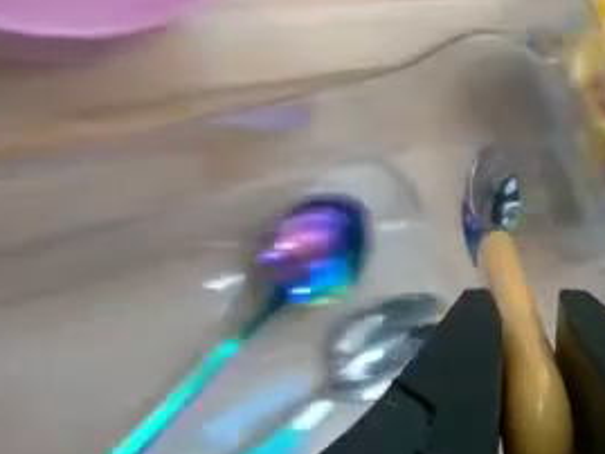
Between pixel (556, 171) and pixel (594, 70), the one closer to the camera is pixel (594, 70).
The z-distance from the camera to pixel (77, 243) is 0.305 m.
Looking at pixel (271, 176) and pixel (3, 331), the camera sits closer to pixel (3, 331).
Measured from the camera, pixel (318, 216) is 0.333 m away.
